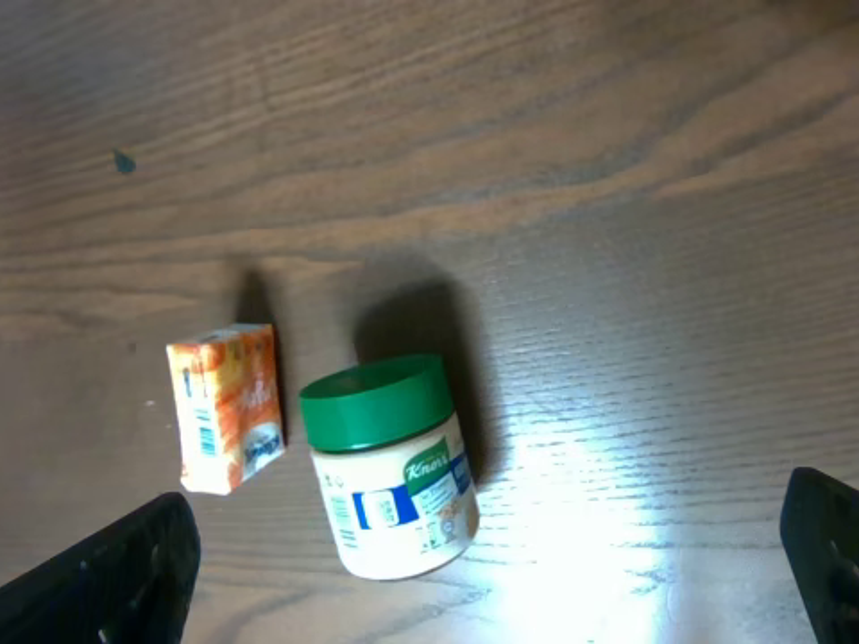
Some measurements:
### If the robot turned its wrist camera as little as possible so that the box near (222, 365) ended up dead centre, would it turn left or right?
Left.

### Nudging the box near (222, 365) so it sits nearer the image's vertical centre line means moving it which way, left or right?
Right.

